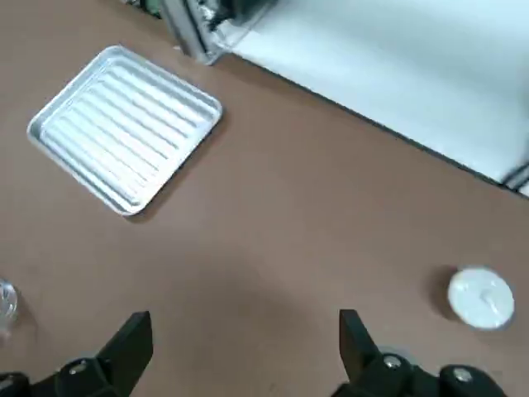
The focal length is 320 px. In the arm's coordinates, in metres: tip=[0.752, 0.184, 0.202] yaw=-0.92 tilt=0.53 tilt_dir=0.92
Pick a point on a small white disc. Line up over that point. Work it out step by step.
Small white disc: at (480, 296)
Spot straight below the gripper: (287, 322)
Offset right in the picture ≈ 0.175 m
Offset up in the picture ≈ 0.019 m
Picture right, in the arm's axes = (cos(yaw), sin(yaw)) = (cos(-0.92), sin(-0.92)) = (0.606, -0.796)
Picture up, in the arm's axes = (-sin(yaw), cos(yaw)) = (0.796, 0.606)
Move = offset right × picture right + offset up × picture up = 0.175 × (0.606, -0.796) + 0.019 × (0.796, 0.606) = (0.121, -0.128) m
Target = tip + move = (0.752, 0.184) + (0.121, -0.128) = (0.873, 0.056) m
Length of the move = √(0.121² + (-0.128)²) = 0.176 m
Lined up before the move (within 0.02 m)? 0.176 ≥ 0.02, so no
